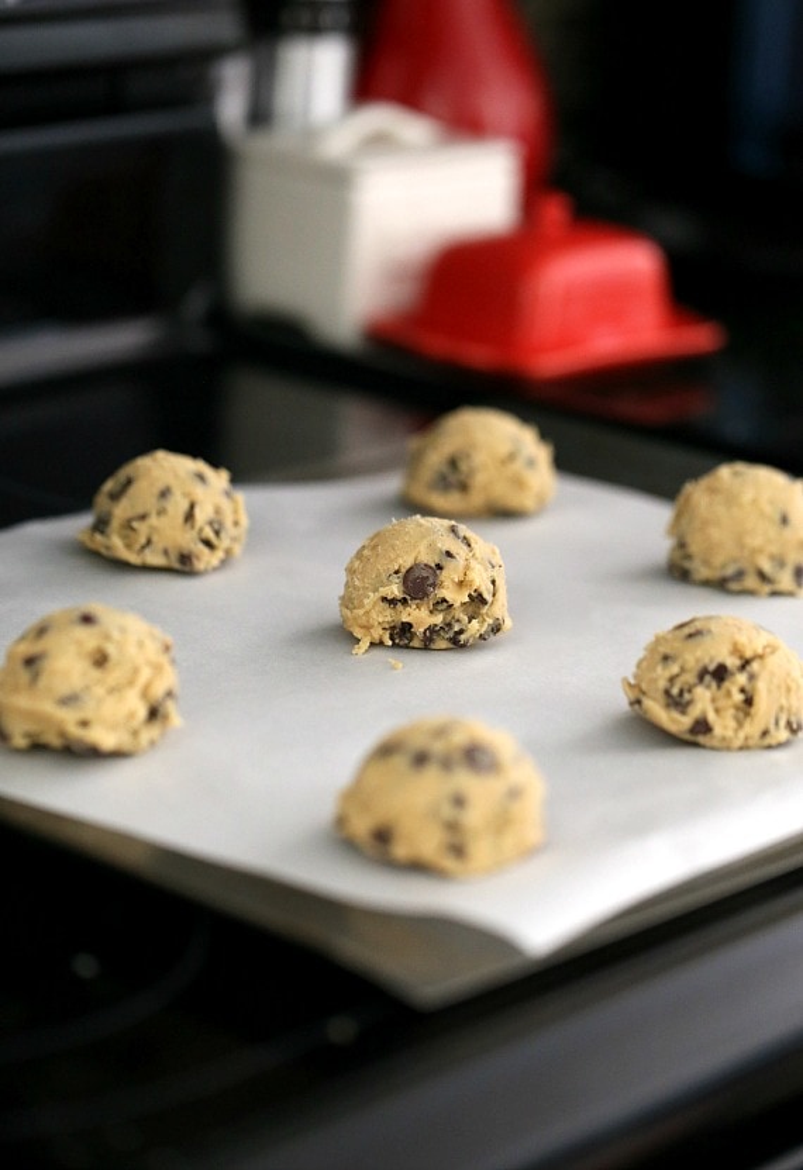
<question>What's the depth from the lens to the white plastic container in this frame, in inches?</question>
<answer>47.9</answer>
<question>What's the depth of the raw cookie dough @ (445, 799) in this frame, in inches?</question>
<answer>31.4</answer>
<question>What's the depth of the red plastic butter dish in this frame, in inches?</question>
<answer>47.4</answer>
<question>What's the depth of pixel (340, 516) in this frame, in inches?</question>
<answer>41.5</answer>
